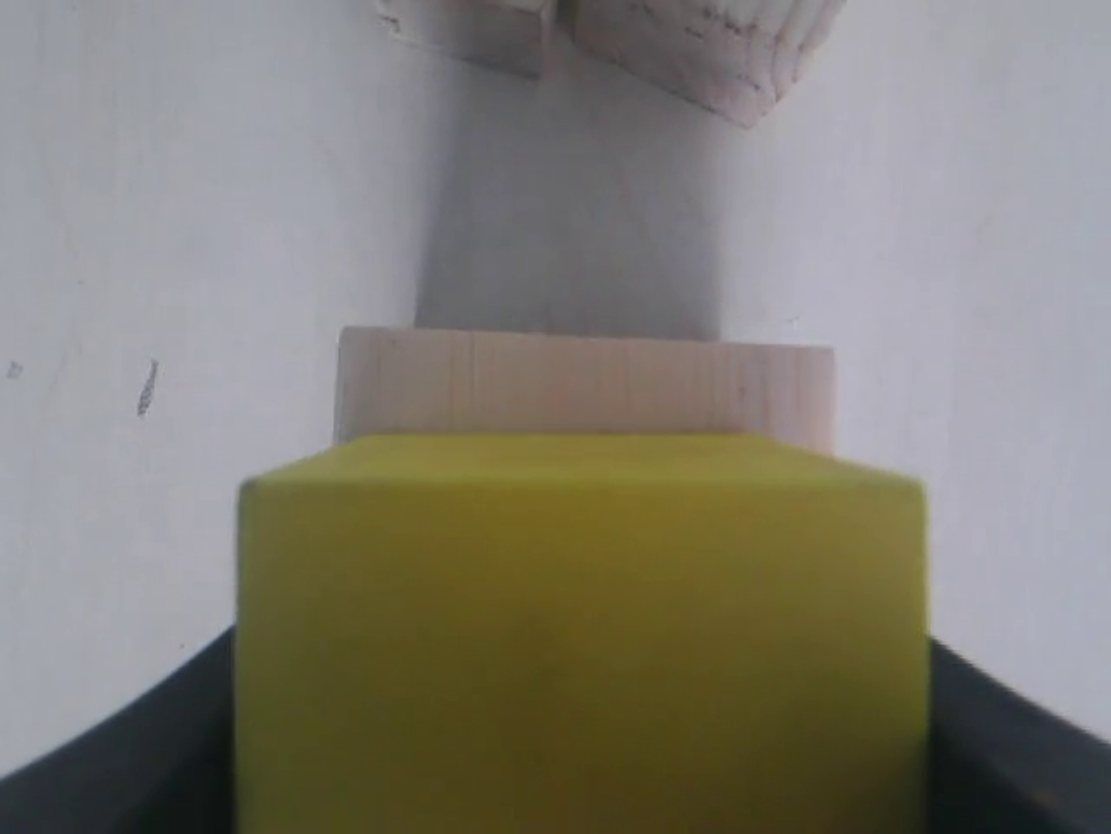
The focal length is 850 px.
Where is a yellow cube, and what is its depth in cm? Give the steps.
Location: (514, 635)
Edges: (238, 634), (926, 634)
Size in pixels = 926 - 238 = 688 px
Actual size: about 5.5 cm
Depth = focal length * actual size / size in pixels = 850 * 5.5 / 688 = 6.8 cm
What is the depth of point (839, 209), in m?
0.22
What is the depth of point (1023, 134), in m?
0.22
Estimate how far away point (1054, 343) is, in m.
0.22
